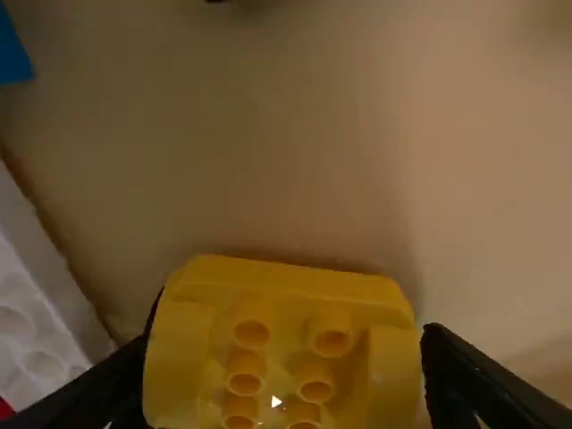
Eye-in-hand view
Input: Suppose the gripper grabbed at its current spot and missed the white studded block @ (54, 337); from the camera's view, was the white studded block @ (54, 337) to the left or right of the miss?
Output: left
Input: Which side of the yellow block @ (261, 344), left or right from the camera's view, can a gripper come in from sideways with no risk of bumping the white studded block @ (54, 337)?
Output: right
